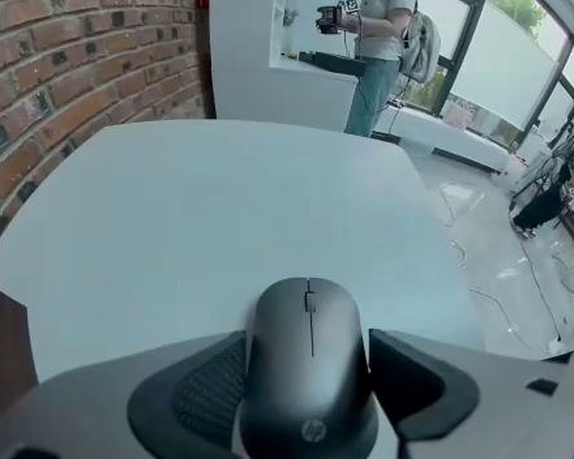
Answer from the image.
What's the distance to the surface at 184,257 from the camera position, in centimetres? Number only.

15.1

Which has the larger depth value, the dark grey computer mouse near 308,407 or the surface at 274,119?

surface at 274,119

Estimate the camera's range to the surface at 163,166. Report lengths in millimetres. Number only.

227

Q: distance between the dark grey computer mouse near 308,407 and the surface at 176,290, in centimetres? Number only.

11.8

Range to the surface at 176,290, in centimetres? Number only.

13.4

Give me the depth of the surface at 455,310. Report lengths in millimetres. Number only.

123

